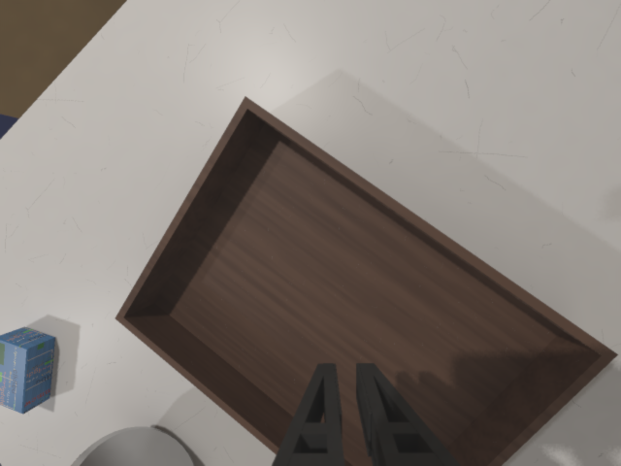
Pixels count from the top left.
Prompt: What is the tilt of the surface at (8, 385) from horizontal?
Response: approximately 0°

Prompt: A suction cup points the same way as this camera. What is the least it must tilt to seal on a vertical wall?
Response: approximately 78°

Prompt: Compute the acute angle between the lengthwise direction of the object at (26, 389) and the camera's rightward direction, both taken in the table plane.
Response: approximately 78°

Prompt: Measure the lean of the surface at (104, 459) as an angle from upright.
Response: approximately 0°

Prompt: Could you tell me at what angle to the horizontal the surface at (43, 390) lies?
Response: approximately 90°

